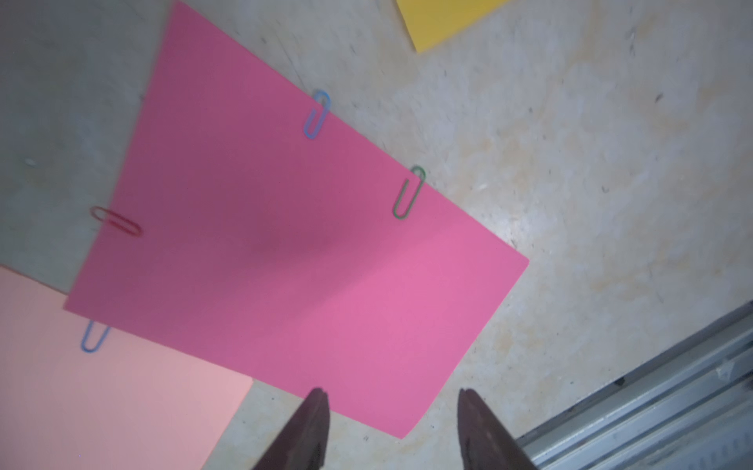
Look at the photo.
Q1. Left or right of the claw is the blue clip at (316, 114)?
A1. left

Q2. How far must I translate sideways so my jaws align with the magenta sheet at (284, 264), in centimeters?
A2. 5.5 centimeters left

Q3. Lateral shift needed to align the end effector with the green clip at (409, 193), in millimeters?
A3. 13 millimeters right

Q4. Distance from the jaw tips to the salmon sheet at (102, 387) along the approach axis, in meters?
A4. approx. 0.037 meters

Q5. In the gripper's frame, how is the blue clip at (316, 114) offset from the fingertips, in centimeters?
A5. 3.3 centimeters left, then 8.5 centimeters up, then 7.6 centimeters forward

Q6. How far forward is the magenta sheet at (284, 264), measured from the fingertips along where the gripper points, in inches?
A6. approx. 2.4 inches

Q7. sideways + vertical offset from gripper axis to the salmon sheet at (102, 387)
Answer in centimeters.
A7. 15.9 centimeters left, then 4.3 centimeters down

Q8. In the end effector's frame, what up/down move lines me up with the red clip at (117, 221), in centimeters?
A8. 4.2 centimeters up

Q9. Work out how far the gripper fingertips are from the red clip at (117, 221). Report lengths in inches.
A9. approx. 5.8 inches

